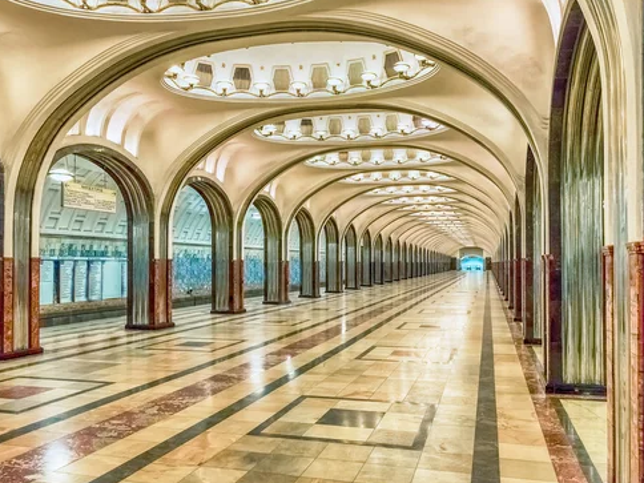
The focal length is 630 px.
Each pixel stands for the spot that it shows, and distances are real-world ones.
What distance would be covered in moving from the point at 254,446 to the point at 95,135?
8520mm

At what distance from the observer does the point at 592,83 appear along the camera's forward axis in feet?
21.2

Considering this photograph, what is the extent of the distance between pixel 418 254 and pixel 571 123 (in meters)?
58.0

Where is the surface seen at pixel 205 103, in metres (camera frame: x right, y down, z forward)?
(-2.35, -2.79, 12.59)

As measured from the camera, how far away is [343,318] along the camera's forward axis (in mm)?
15941

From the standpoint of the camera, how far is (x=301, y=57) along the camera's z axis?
40.4 feet

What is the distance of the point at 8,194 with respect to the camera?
9.51m

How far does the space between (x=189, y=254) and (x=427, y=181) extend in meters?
9.12

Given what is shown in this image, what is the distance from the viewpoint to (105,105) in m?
11.8

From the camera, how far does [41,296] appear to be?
49.0 ft

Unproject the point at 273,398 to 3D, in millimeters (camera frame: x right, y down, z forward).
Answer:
(-522, 1680, 6732)

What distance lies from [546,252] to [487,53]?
106 inches

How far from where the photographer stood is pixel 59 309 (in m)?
14.7

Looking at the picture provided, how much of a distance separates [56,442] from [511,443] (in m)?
3.70

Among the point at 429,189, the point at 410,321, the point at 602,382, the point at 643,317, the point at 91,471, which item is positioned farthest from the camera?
the point at 429,189

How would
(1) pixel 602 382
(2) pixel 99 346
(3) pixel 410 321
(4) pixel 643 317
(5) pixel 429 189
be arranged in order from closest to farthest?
(4) pixel 643 317 < (1) pixel 602 382 < (2) pixel 99 346 < (3) pixel 410 321 < (5) pixel 429 189

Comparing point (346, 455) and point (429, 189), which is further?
point (429, 189)

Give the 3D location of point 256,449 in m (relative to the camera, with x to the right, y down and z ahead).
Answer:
(-0.52, 1.63, 4.93)

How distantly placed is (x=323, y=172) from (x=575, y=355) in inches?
596

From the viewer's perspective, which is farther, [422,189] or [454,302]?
[422,189]

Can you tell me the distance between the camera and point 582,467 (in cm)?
460

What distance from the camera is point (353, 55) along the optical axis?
479 inches

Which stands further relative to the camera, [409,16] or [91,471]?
[409,16]
